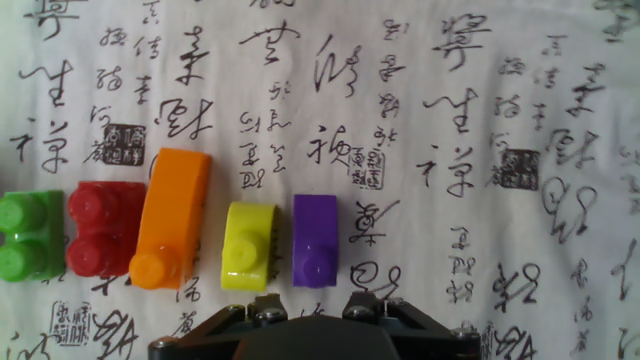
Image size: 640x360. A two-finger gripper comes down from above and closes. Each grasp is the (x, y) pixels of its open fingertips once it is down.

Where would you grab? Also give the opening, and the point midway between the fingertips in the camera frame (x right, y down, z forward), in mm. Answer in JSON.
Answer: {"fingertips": [[211, 243], [286, 250]], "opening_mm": 52, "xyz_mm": [-51, 50, 316]}

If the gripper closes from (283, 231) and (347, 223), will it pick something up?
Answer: Yes

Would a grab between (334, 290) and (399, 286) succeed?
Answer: No

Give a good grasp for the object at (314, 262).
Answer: [[282, 240], [348, 233]]

